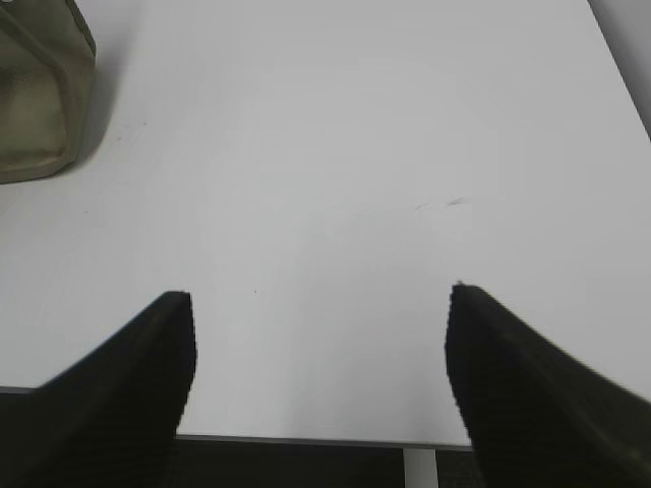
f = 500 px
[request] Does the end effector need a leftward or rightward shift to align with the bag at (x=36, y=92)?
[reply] left
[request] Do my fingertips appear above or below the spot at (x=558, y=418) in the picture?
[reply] Above
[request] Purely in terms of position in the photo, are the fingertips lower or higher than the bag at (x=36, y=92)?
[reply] Lower
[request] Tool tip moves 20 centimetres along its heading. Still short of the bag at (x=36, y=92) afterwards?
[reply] Yep
